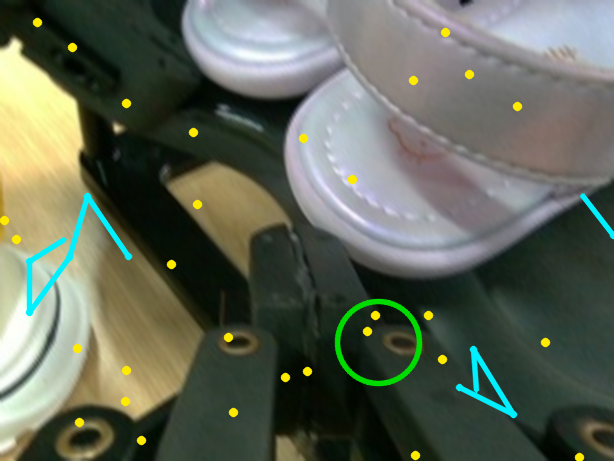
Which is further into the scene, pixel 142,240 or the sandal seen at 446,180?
pixel 142,240
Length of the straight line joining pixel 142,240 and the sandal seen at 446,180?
6.3 inches
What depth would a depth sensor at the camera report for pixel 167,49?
4.9 inches
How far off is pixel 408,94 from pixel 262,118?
2.4 inches
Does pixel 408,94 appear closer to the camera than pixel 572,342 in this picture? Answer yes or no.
yes
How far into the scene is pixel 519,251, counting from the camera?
4.8 inches
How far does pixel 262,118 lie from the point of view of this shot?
5.1 inches
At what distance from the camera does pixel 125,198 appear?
9.2 inches
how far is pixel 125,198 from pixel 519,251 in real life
7.1 inches
